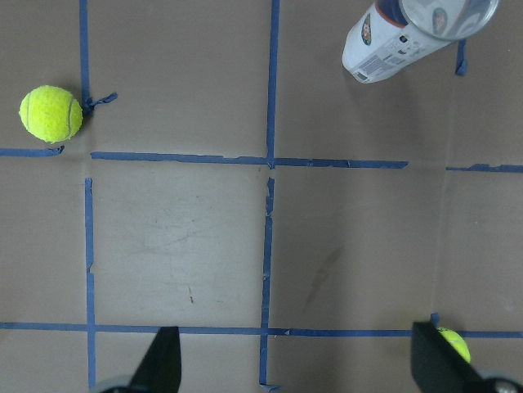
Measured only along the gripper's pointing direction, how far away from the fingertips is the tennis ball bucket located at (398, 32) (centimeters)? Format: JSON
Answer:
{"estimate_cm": 18.0}
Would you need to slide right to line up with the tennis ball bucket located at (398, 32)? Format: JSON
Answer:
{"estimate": true}
